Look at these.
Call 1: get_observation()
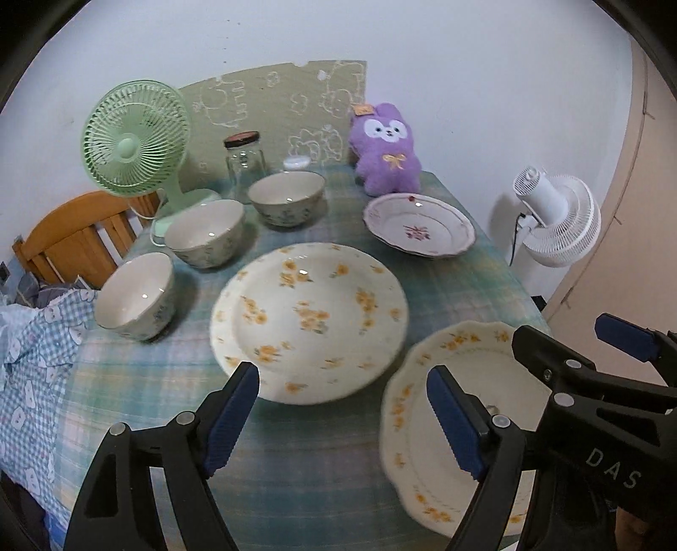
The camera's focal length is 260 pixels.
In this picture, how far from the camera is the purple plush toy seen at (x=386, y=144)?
0.44 metres
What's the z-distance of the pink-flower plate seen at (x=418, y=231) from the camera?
0.39 metres
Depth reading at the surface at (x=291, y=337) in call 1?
0.27 metres
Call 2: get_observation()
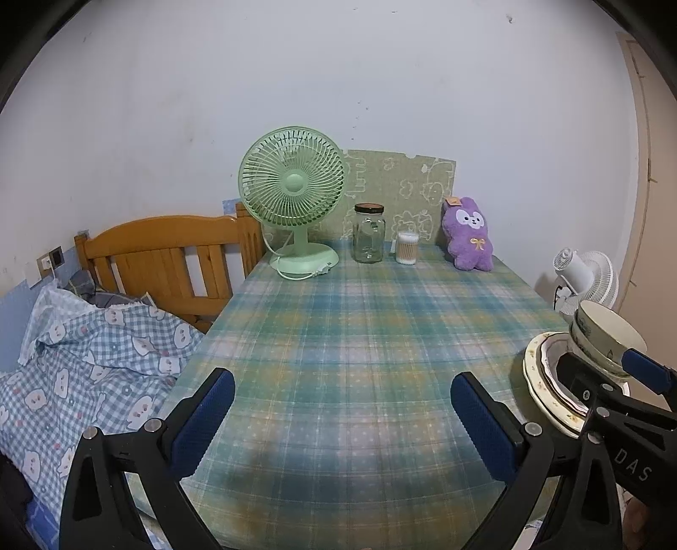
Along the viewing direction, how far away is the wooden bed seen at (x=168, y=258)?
0.75 metres
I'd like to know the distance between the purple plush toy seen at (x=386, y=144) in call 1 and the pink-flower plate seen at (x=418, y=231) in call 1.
0.20 metres
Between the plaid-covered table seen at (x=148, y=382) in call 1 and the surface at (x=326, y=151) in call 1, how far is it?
0.57 metres
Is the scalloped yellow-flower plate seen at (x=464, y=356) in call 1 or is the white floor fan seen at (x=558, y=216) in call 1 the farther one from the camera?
the white floor fan
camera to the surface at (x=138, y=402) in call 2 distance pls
0.41 metres
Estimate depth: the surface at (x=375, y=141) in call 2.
0.61 metres
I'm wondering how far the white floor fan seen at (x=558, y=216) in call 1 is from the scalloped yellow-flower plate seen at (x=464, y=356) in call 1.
0.58 metres
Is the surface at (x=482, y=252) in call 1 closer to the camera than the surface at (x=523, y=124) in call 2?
yes
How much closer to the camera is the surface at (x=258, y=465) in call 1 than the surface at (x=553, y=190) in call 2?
0.44 metres
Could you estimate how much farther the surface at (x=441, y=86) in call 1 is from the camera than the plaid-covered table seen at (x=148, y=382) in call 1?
0.19 metres
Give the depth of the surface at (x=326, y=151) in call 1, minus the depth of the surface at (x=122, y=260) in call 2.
-0.20 metres
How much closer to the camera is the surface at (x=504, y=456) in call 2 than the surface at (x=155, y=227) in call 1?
0.37 metres
